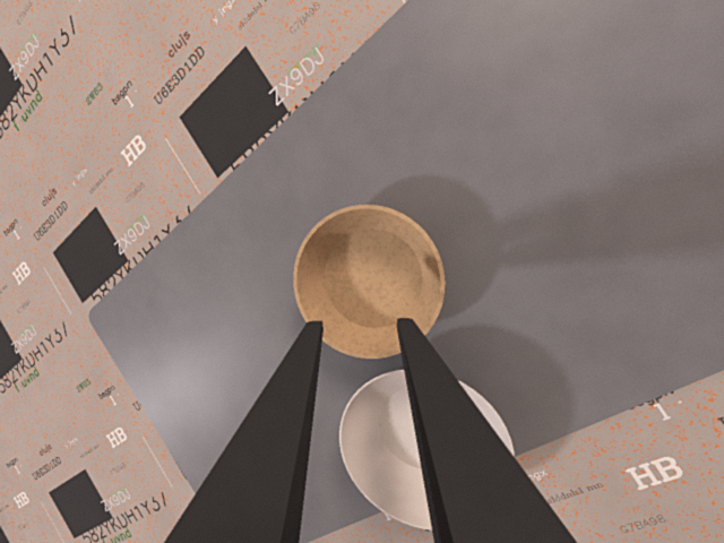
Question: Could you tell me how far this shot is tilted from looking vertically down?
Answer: 15°

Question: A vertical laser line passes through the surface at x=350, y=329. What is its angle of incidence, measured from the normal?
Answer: 62°

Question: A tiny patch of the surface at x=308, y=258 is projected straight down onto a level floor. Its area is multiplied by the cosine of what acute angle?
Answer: 63°

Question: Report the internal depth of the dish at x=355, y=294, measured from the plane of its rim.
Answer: 2.0 centimetres

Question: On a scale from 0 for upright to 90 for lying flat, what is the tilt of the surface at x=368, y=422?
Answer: 54°

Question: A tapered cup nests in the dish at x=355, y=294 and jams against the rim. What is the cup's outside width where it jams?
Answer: 8.5 centimetres

